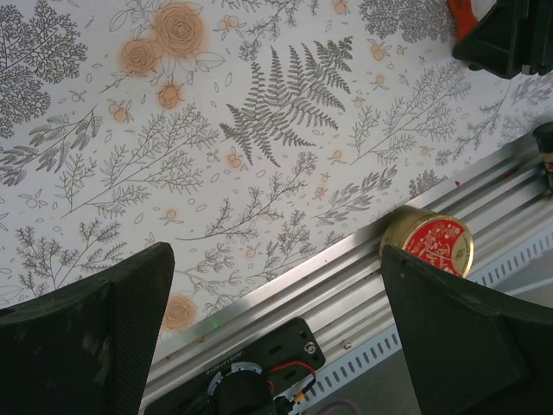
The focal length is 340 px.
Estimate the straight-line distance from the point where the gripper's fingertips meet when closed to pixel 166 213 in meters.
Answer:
0.201

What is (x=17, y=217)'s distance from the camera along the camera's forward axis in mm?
290

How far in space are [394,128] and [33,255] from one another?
374 millimetres

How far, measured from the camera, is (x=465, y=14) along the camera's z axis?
1.127 feet

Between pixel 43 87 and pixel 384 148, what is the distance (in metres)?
0.324

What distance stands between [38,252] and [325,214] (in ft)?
0.906

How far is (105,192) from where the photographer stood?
0.998ft

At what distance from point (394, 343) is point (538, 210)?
0.262 metres

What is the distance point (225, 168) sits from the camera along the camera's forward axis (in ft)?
1.074

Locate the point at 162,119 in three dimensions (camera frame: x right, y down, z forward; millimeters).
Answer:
(-100, -80, 304)

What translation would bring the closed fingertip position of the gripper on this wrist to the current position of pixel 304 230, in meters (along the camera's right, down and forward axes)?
(0.033, 0.005, 0.213)

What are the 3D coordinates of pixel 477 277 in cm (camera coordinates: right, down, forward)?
(26.8, 9.2, 44.0)

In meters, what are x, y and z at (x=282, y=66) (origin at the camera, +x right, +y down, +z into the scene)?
(0.009, -0.135, 0.321)

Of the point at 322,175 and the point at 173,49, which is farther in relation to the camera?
the point at 322,175

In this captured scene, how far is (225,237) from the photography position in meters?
0.341

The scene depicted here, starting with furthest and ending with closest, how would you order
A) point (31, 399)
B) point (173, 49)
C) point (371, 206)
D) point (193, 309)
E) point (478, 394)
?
1. point (371, 206)
2. point (193, 309)
3. point (173, 49)
4. point (478, 394)
5. point (31, 399)

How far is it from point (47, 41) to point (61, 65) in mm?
20

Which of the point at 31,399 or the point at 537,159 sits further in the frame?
the point at 537,159

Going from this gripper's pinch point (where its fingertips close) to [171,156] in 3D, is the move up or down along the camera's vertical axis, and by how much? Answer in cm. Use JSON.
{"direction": "up", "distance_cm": 6.7}

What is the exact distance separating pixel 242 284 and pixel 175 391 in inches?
5.52

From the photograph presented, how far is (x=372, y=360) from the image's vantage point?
1.387 ft

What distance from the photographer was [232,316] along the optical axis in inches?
14.67

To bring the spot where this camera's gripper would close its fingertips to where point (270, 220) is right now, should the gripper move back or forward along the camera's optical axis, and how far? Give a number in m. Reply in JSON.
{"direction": "forward", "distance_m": 0.201}

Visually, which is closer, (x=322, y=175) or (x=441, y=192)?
(x=322, y=175)

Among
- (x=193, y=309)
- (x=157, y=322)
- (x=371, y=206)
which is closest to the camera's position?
(x=157, y=322)

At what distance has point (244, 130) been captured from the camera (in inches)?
12.77

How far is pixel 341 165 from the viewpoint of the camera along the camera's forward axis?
35.8 cm
